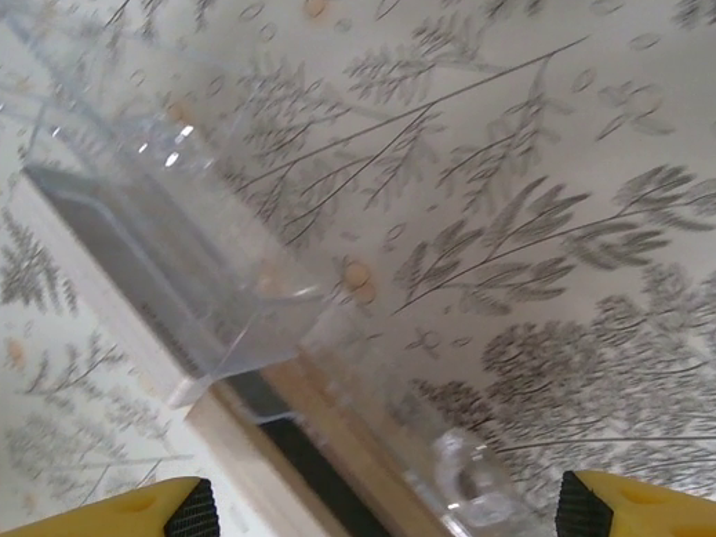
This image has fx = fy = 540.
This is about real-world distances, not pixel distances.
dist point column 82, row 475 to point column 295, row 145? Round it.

approximately 22 cm

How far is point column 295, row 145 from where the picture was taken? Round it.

approximately 21 cm

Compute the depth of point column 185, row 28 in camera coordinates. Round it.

approximately 23 cm

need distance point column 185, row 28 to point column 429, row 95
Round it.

approximately 11 cm

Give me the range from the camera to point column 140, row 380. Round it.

approximately 26 cm

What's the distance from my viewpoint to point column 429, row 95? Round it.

approximately 18 cm

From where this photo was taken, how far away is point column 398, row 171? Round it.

approximately 19 cm

